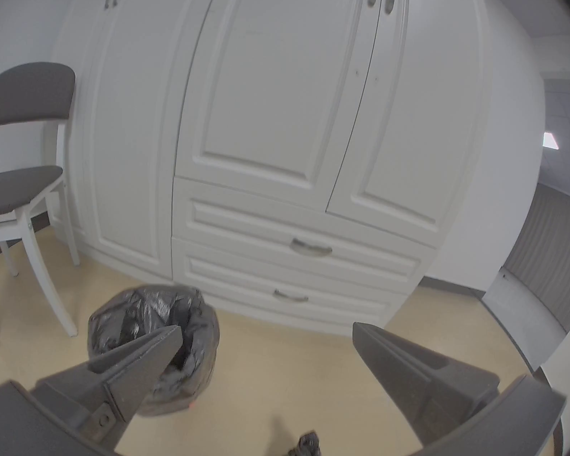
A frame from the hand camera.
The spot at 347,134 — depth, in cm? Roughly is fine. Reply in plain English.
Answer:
The spot at 347,134 lies at roughly 39 cm from the camera.
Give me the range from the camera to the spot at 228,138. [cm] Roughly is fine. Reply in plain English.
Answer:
From where the picture was taken, the spot at 228,138 is about 39 cm away.
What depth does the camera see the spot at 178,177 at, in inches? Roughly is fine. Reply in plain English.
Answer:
The depth of the spot at 178,177 is 17 in.
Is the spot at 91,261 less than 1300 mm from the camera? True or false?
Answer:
true
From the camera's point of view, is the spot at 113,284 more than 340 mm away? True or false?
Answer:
true
